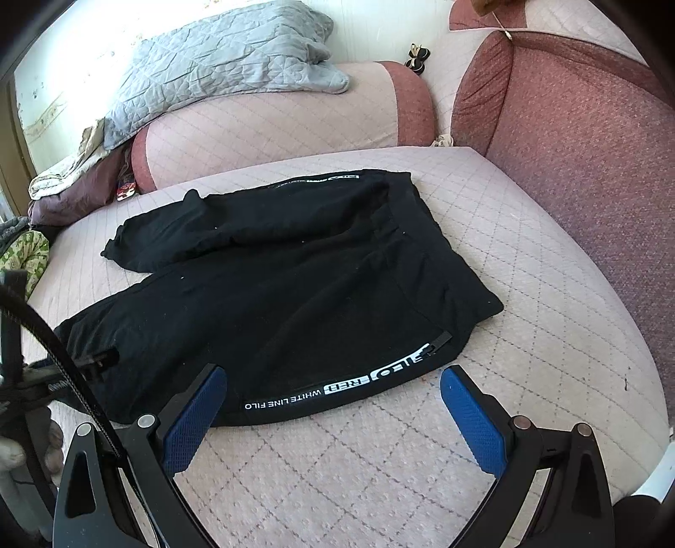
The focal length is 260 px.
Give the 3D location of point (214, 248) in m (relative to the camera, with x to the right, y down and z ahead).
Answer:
(-0.141, -0.050, 0.280)

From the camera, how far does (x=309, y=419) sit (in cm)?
16.0

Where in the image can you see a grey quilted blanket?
(219,63)

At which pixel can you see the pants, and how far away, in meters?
[274, 295], 0.233 meters

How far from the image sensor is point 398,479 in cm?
12.4

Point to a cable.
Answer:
(55, 337)

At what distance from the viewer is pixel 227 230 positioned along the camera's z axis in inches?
11.08

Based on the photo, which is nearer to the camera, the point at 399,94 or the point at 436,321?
the point at 436,321

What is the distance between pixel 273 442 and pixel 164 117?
75.4 cm

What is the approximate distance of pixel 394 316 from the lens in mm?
200

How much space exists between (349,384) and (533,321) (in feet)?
0.58

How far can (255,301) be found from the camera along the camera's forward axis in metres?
0.23

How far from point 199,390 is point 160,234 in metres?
0.34

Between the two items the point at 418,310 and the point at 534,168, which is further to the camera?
the point at 534,168

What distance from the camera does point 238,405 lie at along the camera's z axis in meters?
0.17

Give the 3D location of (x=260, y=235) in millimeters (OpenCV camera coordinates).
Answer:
(-82, -62, 278)

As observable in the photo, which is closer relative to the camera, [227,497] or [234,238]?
[227,497]

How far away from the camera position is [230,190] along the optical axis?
0.41m

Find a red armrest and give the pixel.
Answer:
[569, 147]

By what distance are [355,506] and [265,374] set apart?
0.12 metres

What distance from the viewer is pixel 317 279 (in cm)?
24.0
